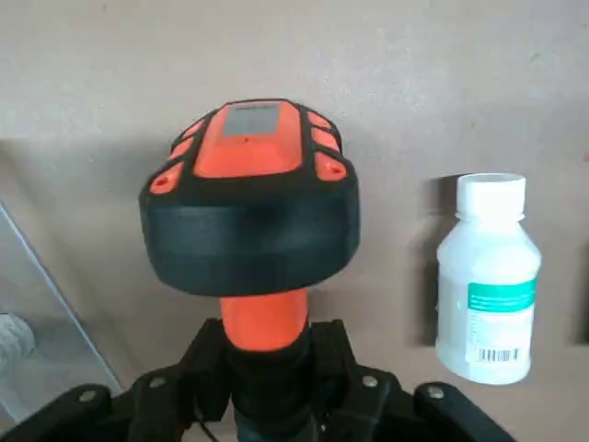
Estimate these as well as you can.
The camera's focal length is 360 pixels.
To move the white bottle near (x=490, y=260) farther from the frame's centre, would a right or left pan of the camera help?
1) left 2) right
1

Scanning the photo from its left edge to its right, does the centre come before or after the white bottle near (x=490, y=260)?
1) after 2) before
2

